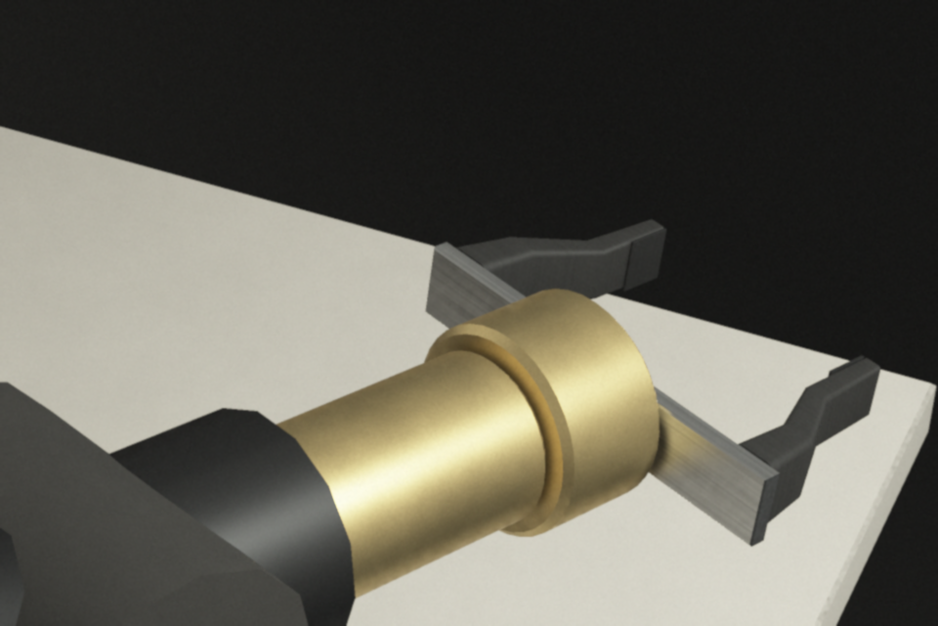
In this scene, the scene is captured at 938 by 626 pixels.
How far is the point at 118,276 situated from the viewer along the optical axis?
1193 millimetres

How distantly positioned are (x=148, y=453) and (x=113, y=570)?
6.2cm

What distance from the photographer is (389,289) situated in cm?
119.4

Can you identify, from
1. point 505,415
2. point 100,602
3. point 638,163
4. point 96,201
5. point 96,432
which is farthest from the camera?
point 638,163

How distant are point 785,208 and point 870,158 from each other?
0.424 feet

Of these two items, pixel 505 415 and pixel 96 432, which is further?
pixel 96 432

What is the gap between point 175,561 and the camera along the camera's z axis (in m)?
0.610

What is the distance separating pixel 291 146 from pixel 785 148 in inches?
18.62

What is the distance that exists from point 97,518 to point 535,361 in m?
0.150

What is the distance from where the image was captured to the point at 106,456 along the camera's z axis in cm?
65.3

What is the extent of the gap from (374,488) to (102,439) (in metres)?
0.430

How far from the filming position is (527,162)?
2.554 meters

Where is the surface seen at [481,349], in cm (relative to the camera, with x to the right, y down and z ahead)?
(0.3, 1.0, 73.6)

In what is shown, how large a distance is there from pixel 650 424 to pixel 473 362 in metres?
0.053

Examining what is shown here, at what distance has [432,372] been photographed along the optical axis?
2.372ft

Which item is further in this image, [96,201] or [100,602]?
[96,201]

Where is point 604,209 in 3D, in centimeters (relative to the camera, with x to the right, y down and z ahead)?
(12.5, -9.5, 249.4)

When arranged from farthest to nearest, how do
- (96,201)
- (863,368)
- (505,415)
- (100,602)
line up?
(96,201) → (863,368) → (505,415) → (100,602)

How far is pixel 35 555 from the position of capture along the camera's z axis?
2.009 feet

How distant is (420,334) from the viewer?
3.829 feet

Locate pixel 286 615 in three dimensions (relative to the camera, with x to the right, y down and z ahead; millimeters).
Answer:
(-43, 71, 639)

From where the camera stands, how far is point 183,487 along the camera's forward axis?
65.3 cm
